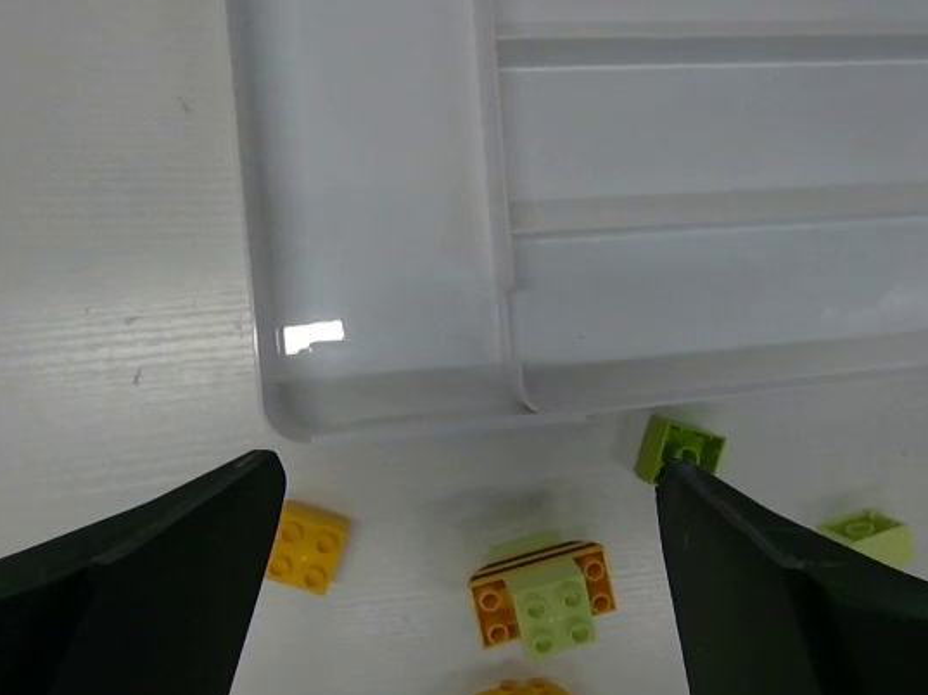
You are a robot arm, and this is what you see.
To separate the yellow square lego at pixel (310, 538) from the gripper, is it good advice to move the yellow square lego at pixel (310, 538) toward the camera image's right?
No
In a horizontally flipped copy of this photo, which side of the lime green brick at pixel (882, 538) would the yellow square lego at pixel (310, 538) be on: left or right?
Right
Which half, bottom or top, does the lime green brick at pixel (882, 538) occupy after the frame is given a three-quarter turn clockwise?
Top
